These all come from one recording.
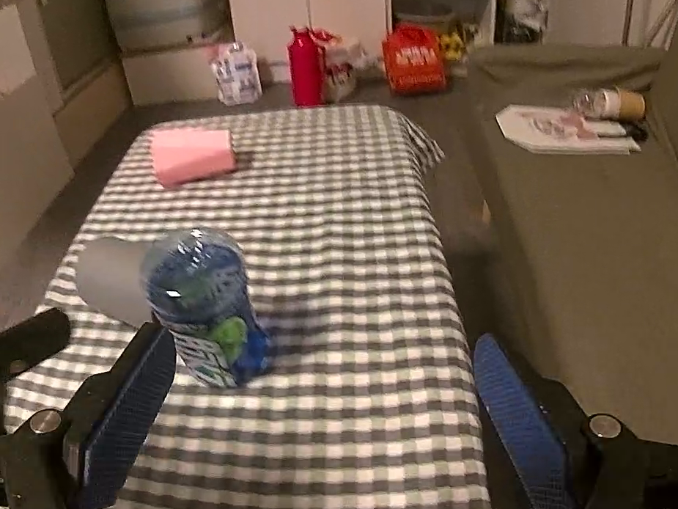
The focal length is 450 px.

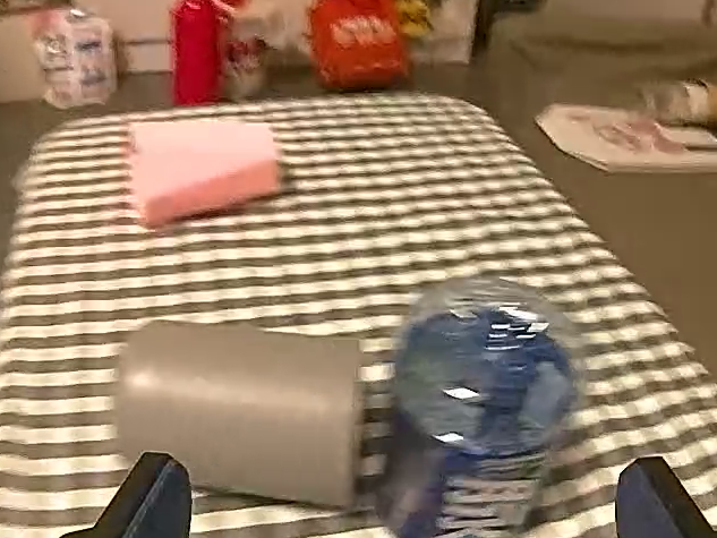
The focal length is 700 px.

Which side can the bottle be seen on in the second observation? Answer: right
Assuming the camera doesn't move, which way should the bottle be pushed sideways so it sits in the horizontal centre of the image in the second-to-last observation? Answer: right
